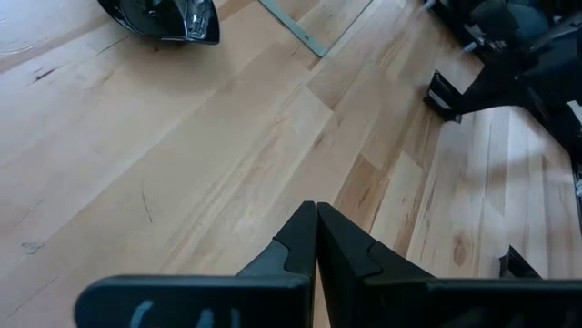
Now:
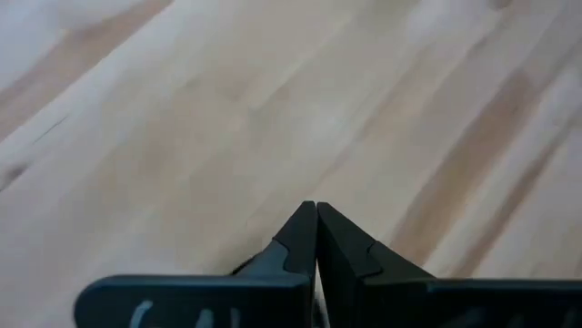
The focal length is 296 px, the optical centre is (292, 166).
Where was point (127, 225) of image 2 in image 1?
out of view
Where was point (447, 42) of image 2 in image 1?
[288, 137]
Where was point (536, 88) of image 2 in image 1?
[380, 170]
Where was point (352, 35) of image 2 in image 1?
[180, 138]
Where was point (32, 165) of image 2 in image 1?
out of view
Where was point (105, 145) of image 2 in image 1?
out of view
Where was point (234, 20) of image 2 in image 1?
[12, 133]
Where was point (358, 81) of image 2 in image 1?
[192, 186]
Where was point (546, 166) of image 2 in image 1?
[409, 241]
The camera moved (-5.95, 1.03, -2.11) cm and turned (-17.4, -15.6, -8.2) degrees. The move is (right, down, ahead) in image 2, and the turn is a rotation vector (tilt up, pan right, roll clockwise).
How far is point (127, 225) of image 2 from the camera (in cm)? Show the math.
Match in image 1: out of view, so can't triangulate
Depth ≈ 17.8 cm
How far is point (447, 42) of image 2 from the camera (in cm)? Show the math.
Match in image 1: (288, 137)
Lens distortion: small
Corrected for the turn = (288, 137) rotated by (17.4, 15.6, 8.2) degrees = (386, 43)
Disparity in x = 386 - 447 = -61 px
Pixels from centre = 386 - 292 = 94 px
Depth = (focal length · move right - pixels from centre · move ahead) / disparity = (296 · (-5.95) - 94 · (-2.11)) / (-61) = (-1761.2 - (-198.34)) / (-61) = -1562.86 / (-61) = 25.6 cm
